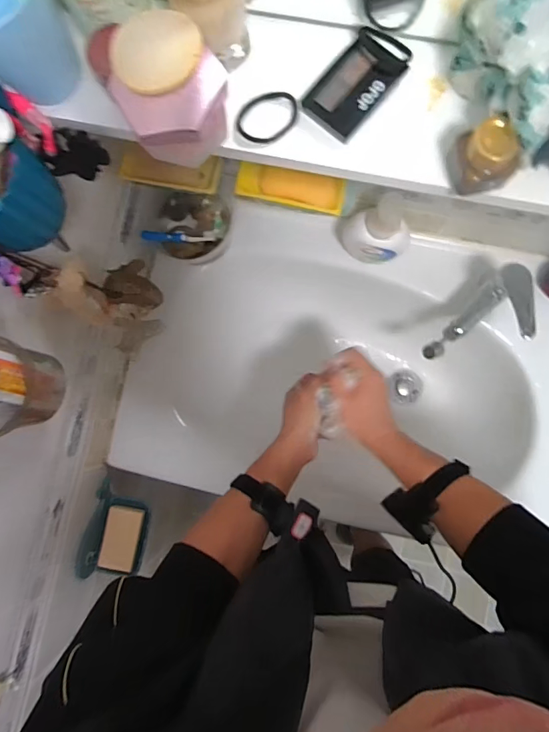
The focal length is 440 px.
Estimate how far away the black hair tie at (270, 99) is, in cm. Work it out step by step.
Edges: (235, 118), (298, 118)
Real span ≈ 4.8 cm
Apparent span = 298 - 235 = 63 px
Distance from the camera = focal length × real span / apparent span = 440 × 4.8 / 63 = 33.5 cm
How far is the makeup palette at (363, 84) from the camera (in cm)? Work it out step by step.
Edges: (393, 37), (321, 125)
Real span ≈ 8.6 cm
Apparent span = √((393 - 321)² + (125 - 37)²) = 114 px
Distance from the camera = focal length × real span / apparent span = 440 × 8.6 / 114 = 33.2 cm
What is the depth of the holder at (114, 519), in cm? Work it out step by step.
Edges: (108, 477), (77, 577)
Real span ≈ 17.3 cm
Apparent span = √((108 - 77)² + (577 - 477)²) = 105 px
Distance from the camera = focal length × real span / apparent span = 440 × 17.3 / 105 = 72.5 cm
